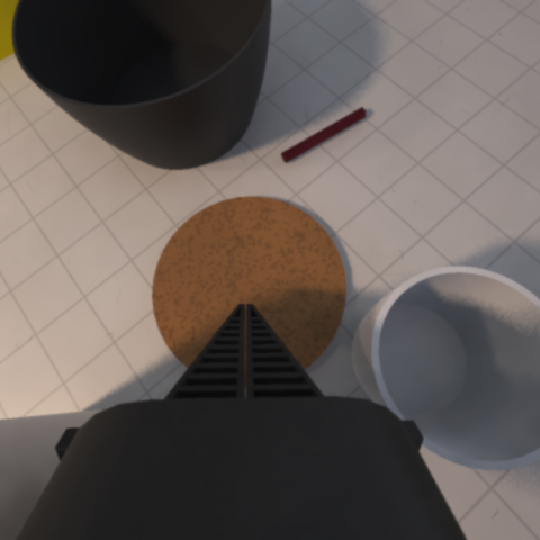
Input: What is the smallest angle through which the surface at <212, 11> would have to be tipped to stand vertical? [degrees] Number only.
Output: 15
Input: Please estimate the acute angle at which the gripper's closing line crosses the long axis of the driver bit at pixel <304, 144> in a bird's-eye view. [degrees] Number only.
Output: 30
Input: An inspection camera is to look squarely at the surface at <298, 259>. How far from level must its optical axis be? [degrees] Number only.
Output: 90
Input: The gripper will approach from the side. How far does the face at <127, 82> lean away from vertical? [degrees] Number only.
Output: 89
